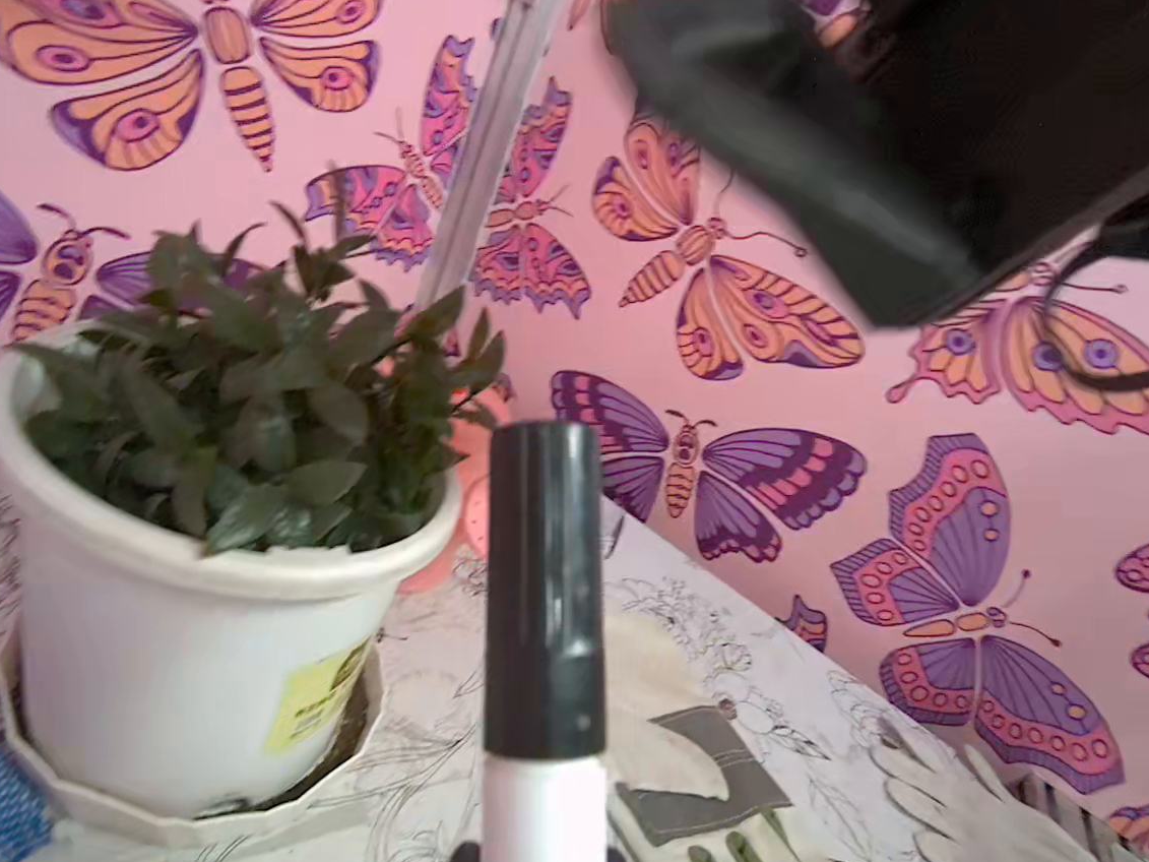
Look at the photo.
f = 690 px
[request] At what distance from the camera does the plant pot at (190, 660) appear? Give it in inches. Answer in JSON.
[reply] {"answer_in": 8.8}
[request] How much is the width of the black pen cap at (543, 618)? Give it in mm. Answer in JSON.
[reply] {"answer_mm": 12}
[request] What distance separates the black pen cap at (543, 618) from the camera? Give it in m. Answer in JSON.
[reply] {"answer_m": 0.072}
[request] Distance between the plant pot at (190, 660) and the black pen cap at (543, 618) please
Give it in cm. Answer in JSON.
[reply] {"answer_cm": 19.3}
